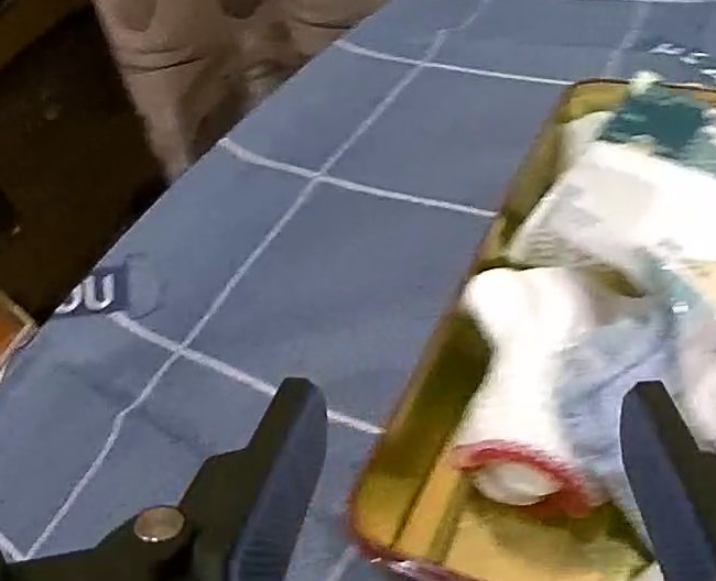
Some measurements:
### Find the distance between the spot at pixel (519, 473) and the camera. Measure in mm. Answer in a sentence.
The spot at pixel (519, 473) lies at roughly 186 mm from the camera.

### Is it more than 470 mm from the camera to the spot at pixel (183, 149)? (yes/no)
Yes.

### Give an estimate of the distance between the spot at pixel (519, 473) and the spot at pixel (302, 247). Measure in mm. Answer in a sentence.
Measured in 3D, the distance from the spot at pixel (519, 473) to the spot at pixel (302, 247) is 178 mm.

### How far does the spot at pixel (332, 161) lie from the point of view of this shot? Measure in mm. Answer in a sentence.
From where the picture was taken, the spot at pixel (332, 161) is about 372 mm away.

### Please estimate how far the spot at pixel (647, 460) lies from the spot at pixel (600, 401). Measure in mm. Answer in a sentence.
The real-world distance between the spot at pixel (647, 460) and the spot at pixel (600, 401) is approximately 68 mm.

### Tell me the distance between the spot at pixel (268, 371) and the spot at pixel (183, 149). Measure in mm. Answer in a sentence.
Measured in 3D, the distance from the spot at pixel (268, 371) to the spot at pixel (183, 149) is 498 mm.

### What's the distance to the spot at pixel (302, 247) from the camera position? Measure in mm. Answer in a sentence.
The camera's distance to the spot at pixel (302, 247) comes out to 330 mm.

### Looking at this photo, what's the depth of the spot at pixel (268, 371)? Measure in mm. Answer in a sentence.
The distance from the camera to the spot at pixel (268, 371) is 284 mm.

